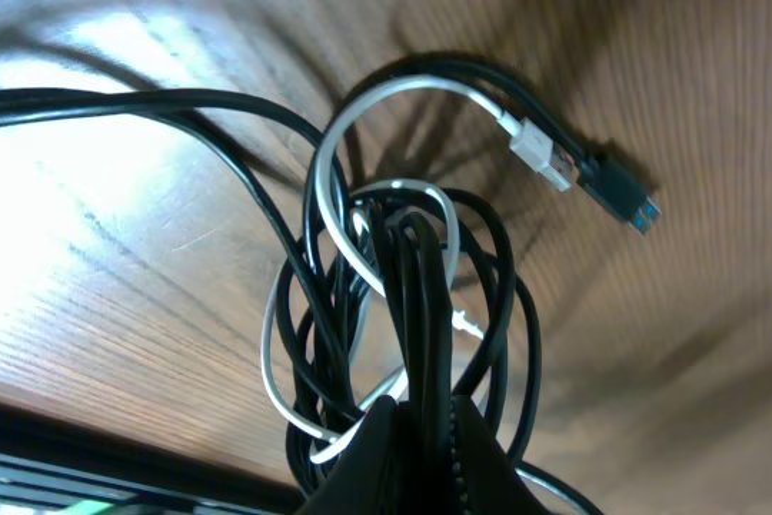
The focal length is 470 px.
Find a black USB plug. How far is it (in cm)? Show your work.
Pixel: (608, 179)
Endpoints: (604, 206), (632, 176)
Size in the image = sqrt((632 - 604)^2 + (206 - 176)^2) = 41 px
True size ≈ 1.5 cm
Depth = focal length * true size / size in the image = 470 * 1.5 / 41 = 17.2 cm
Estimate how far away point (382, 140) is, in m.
0.154
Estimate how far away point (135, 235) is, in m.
0.166
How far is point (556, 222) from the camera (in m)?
0.196
